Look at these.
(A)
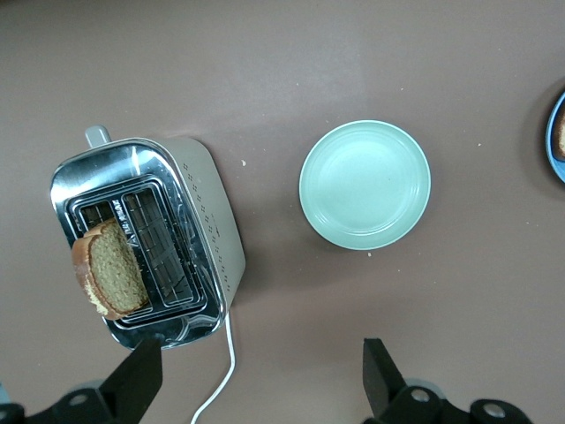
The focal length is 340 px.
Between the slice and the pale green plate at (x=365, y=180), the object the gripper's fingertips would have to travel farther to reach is the pale green plate.
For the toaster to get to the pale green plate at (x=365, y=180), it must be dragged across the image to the right.
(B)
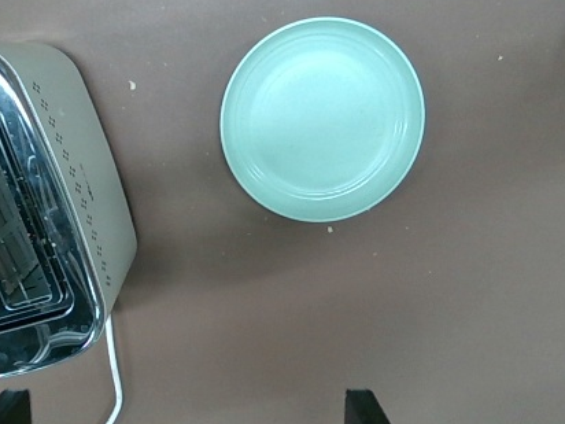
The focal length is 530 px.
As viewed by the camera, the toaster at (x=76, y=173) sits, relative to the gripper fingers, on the left.
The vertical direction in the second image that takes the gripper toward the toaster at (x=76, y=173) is up.
